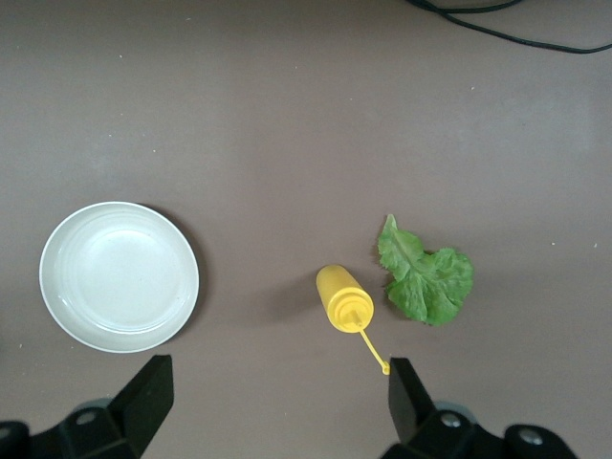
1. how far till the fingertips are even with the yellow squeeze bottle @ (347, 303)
19.9 cm.
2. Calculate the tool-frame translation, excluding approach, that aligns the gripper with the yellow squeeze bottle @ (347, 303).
5.2 cm to the right / 3.5 cm down.
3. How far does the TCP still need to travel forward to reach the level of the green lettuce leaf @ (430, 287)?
33.9 cm.
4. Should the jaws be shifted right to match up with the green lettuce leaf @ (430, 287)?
Yep.
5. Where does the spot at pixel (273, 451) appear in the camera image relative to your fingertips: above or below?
Below.
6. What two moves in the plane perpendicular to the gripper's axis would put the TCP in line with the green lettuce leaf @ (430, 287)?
18.3 cm to the right / 5.8 cm down.
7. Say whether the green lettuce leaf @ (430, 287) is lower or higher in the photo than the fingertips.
Higher.
